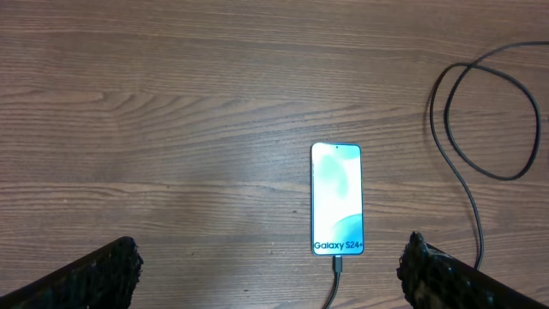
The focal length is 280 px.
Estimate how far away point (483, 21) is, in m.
0.50
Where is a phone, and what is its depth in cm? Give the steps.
Pixel: (336, 164)
Endpoints: (337, 143), (337, 254)
Apparent size = 254 − 143 = 111 px
True size ≈ 15.8 cm
Distance = focal length × true size / apparent size = 280 × 15.8 / 111 = 39.9 cm
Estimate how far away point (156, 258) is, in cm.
36.2
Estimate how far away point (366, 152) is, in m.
0.43
